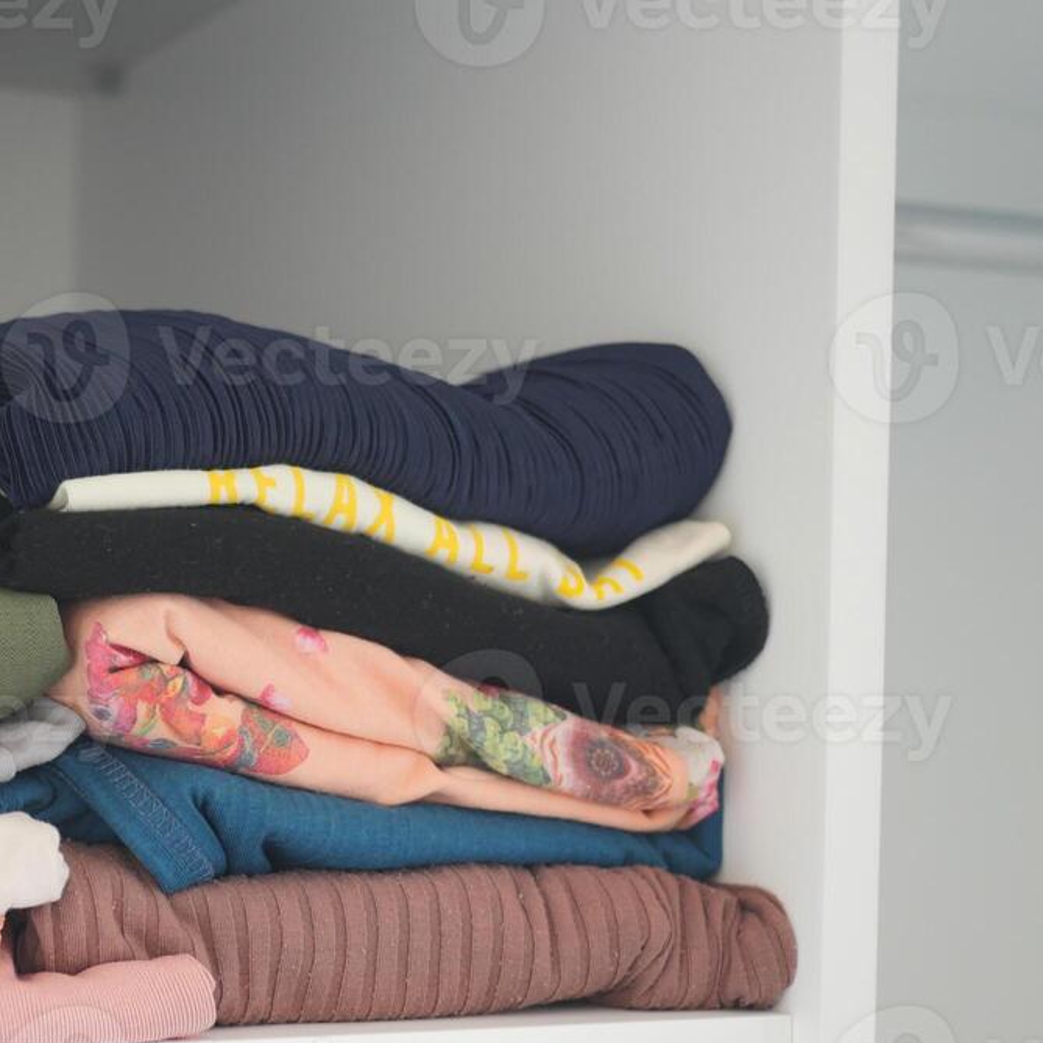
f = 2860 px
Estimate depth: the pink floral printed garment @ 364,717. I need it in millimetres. Approx. 900 mm.
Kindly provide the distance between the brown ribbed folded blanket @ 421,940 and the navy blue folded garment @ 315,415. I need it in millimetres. Approx. 168 mm.
